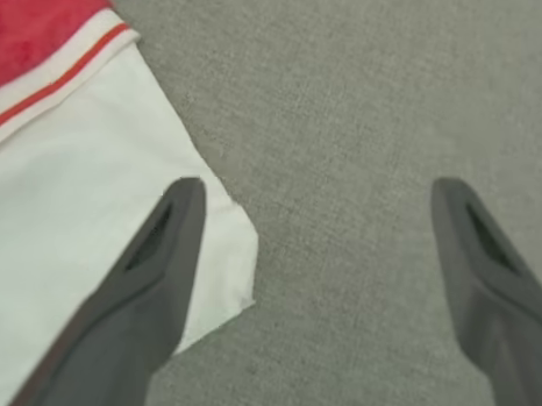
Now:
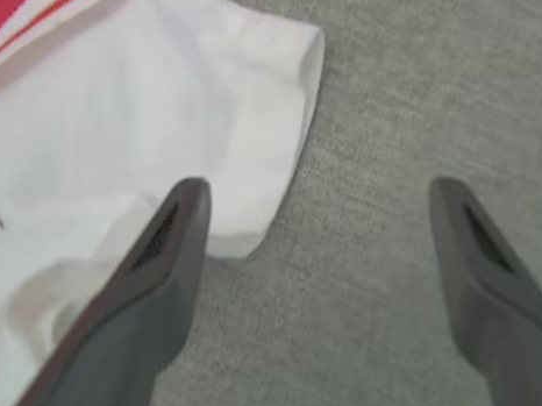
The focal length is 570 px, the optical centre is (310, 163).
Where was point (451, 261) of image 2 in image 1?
on the gripper
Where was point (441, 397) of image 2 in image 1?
out of view
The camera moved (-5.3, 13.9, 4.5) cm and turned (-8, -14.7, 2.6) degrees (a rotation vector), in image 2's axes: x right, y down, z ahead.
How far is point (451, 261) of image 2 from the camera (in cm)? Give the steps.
Match in image 1: it moves with the camera, so can't triangulate
Estimated depth ≈ 9.2 cm
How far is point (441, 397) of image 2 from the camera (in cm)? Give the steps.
Match in image 1: out of view, so can't triangulate
Estimated depth ≈ 14.5 cm
